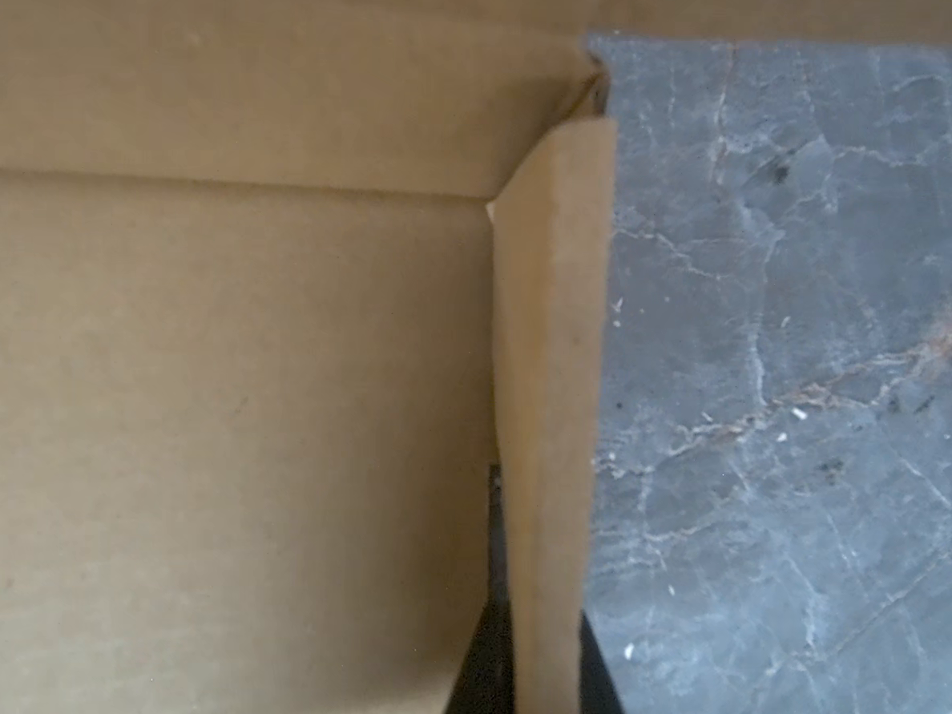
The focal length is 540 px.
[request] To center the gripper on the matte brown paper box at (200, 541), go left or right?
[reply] left
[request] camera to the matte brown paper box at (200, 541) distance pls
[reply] 97 millimeters
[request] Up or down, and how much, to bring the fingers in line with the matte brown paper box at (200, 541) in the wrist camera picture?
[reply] 11 millimeters up
